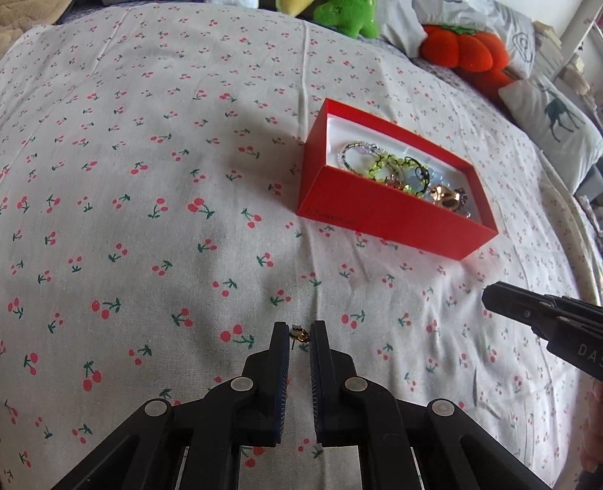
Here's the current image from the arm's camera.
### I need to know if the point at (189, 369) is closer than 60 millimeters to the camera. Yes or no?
No.

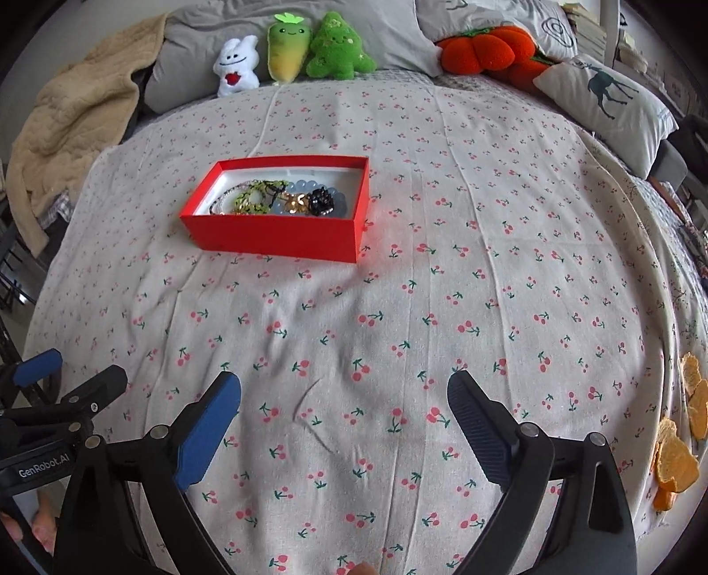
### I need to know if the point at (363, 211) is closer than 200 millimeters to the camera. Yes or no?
No.

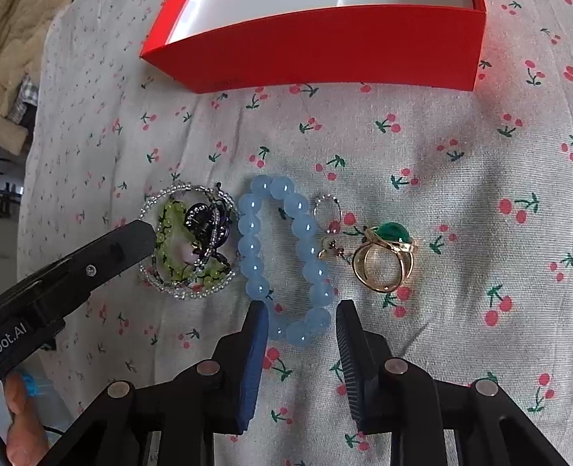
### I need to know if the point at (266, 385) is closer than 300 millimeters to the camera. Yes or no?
Yes.

